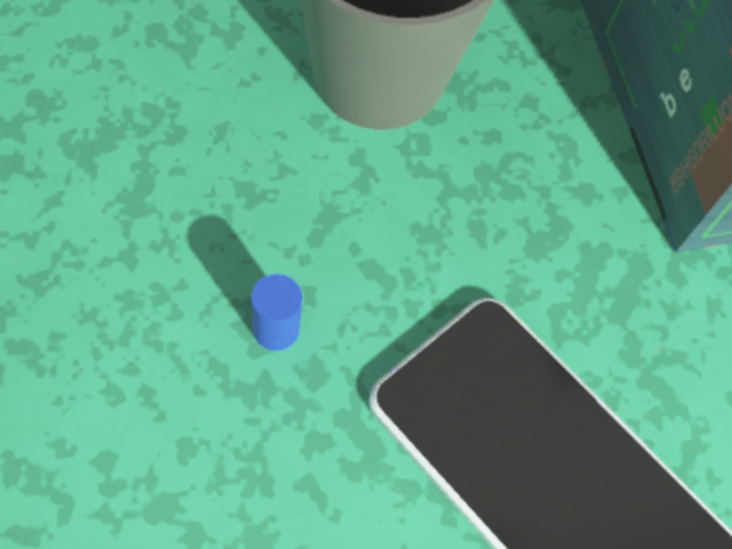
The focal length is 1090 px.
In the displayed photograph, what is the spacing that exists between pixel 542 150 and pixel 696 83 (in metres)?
0.078

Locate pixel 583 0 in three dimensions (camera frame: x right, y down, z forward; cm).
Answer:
(10.0, -12.7, 51.3)

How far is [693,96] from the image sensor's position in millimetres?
428

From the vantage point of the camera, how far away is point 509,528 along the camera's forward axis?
40.7 centimetres

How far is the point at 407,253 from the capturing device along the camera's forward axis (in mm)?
457

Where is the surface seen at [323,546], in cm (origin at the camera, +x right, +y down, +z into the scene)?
(-1.6, 10.0, 40.6)

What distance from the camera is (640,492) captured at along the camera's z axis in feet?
1.367

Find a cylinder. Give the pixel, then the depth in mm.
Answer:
(277,311), 405 mm

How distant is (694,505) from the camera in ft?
1.367

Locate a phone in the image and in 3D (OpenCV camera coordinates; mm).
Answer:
(565, 489), at (73, 79, 415)

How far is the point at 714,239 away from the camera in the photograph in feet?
1.513

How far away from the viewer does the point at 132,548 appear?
0.399 metres

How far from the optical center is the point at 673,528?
0.413m
